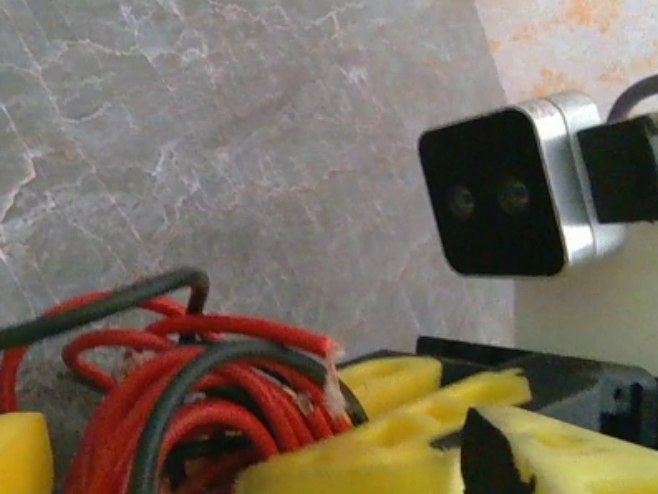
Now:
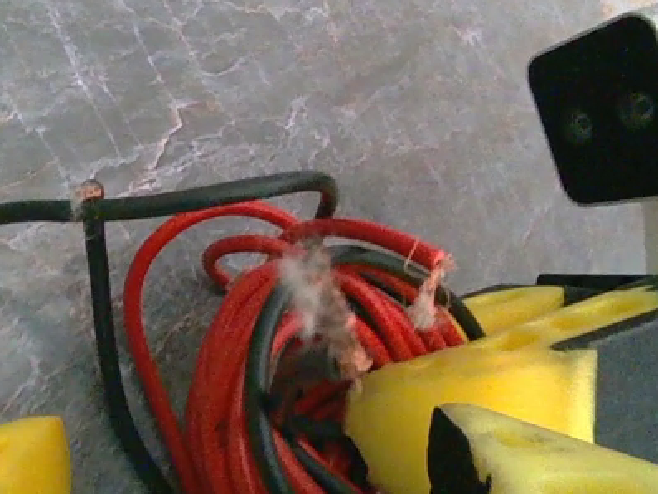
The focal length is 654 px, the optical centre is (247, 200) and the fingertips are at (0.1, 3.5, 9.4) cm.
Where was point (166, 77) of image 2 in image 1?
[21, 124]
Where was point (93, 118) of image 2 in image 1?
out of view
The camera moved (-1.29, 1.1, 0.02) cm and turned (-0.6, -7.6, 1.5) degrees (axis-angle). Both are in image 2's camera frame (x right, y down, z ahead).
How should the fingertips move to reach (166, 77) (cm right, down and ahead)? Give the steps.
In image 1: (21, 124)
Lens distortion: small
Without the rotation = (21, 124) rotated by (0.6, 7.6, -1.5) degrees = (112, 125)
Disparity in x = 112 - 166 = -54 px
Pixels from centre = 112 - 247 = -135 px
Depth = (focal length * move right - pixels from centre * move ahead) / disparity = (654 * (-1.29) - (-135) * 0.02) / (-54) = (-843.66 - (-2.7)) / (-54) = -840.96 / (-54) = 15.6 cm
Right of the camera = (x - centre x) * depth / focal length = (166 - 247) * 15.6 / 654 = -1.9 cm
Down from the camera = (y - centre y) * depth / focal length = (77 - 200) * 15.6 / 654 = -2.9 cm
Offset = (right, down, depth) - fingertips = (-1.9, -2.9, 15.6) - (0.1, 3.5, 9.4) = (-2.0, -6.4, 6.2) cm
Between the fingers? no
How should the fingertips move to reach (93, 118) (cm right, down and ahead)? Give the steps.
In image 1: out of view, so can't triangulate
Depth: about 13.3 cm
Right of the camera = (x - centre x) * depth / focal length = (93 - 247) * 13.3 / 654 = -3.1 cm
Down from the camera = (y - centre y) * depth / focal length = (118 - 200) * 13.3 / 654 = -1.7 cm
Offset = (right, down, depth) - fingertips = (-3.1, -1.7, 13.3) - (0.1, 3.5, 9.4) = (-3.2, -5.2, 3.9) cm
Between the fingers? no
